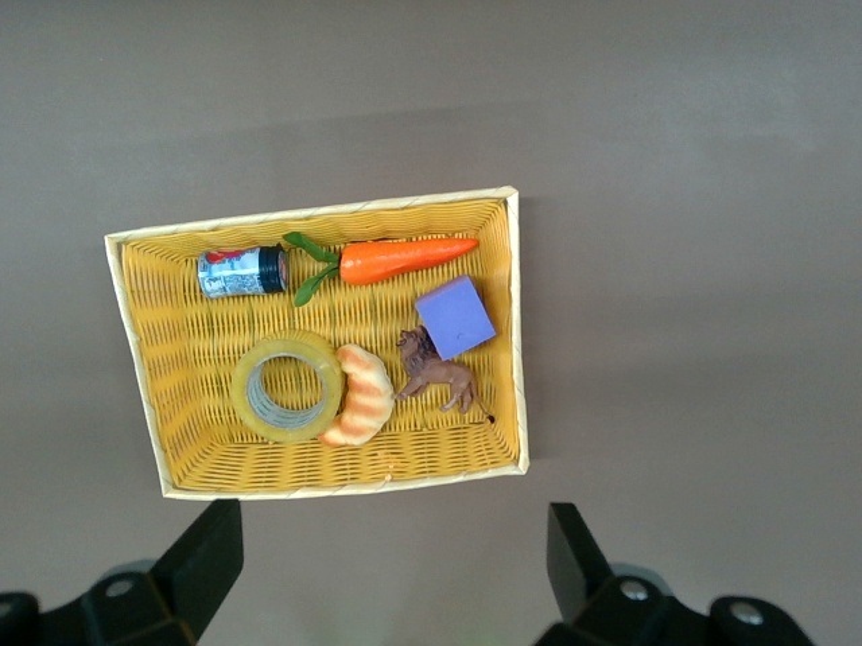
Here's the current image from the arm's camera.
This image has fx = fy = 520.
Estimate where the orange toy carrot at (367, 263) is relative to the camera in 3D, returning x, y, z in m with axes x right, y up, z backward. Answer: (-0.067, 0.062, -0.522)
Find the small brown lion figurine in the camera frame (x right, y up, z backward) and report its coordinates in m. Answer: (-0.009, -0.046, -0.546)
Give three numbers, x, y, z, in m: the position of the little dark jar relative to the camera, with axes x right, y up, z backward. Answer: (-0.189, 0.051, -0.508)
